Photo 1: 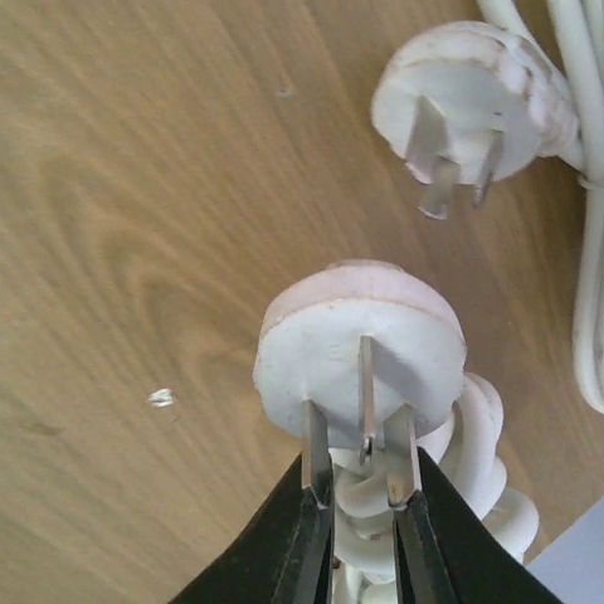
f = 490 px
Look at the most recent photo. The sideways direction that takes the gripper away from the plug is left.
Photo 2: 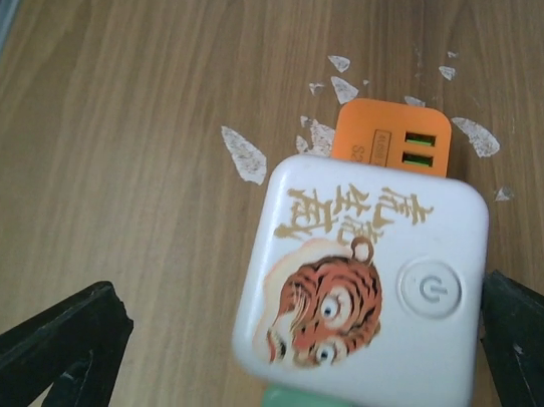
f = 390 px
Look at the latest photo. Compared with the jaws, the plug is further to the right in the image.
